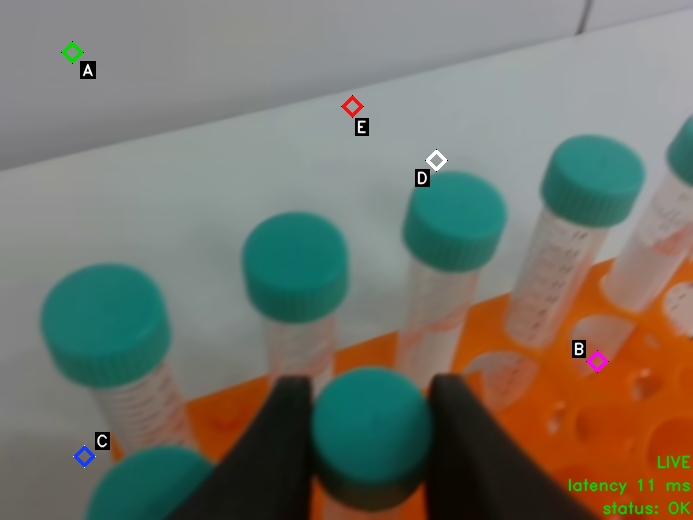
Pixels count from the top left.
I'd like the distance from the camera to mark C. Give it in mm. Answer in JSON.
{"answer_mm": 254}
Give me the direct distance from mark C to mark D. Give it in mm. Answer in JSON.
{"answer_mm": 235}
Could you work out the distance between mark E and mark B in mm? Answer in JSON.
{"answer_mm": 228}
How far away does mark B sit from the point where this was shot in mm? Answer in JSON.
{"answer_mm": 247}
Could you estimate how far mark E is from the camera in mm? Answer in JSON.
{"answer_mm": 409}
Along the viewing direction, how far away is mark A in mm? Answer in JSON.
{"answer_mm": 350}
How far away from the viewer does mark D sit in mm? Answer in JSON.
{"answer_mm": 376}
